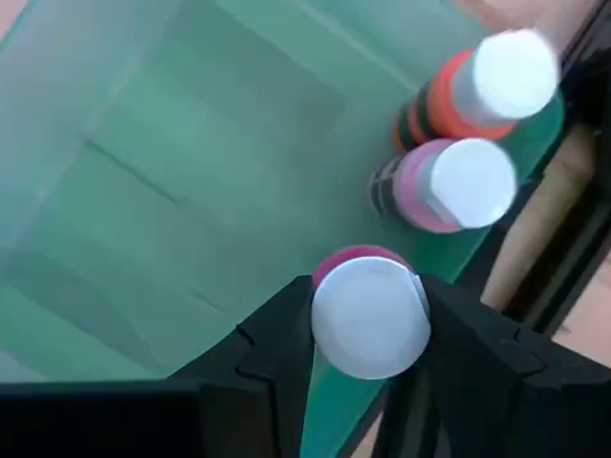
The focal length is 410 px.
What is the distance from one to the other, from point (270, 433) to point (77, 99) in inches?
8.42

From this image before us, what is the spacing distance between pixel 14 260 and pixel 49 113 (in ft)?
0.251

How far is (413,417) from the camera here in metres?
0.224

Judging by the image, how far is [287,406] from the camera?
0.235ft

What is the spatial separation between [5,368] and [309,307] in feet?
0.696

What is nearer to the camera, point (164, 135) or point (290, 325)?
point (290, 325)

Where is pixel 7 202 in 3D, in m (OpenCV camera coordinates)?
(-0.151, -0.013, 0.219)

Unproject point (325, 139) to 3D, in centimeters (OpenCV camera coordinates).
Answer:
(1.1, -4.8, 22.0)

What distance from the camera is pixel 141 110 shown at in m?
0.218

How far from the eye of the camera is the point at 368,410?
228mm

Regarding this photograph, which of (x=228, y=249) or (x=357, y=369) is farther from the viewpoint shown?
(x=228, y=249)

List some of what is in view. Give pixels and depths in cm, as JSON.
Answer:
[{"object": "white cap", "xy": [369, 319], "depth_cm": 8.9}, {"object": "orange bottle", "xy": [471, 89], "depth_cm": 12.3}, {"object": "magenta paint bottle", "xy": [362, 266], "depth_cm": 9.1}]

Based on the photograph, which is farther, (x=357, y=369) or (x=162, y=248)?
(x=162, y=248)

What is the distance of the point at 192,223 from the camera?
221 mm

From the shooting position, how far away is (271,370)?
62 mm

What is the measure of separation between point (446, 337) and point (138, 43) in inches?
8.28

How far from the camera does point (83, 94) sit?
0.712 feet

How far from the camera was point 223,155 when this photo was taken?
220mm
